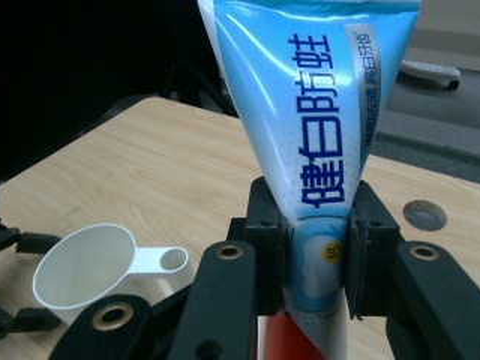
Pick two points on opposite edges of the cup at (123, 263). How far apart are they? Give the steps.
Actual size: about 11.5 cm
Opposite edges: (33, 285), (185, 249)
Size in pixels = sqrt((185 - 33)^2 + (285 - 249)^2) = 156 px
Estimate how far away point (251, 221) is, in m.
0.077
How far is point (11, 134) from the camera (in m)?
1.264
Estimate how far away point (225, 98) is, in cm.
160.9
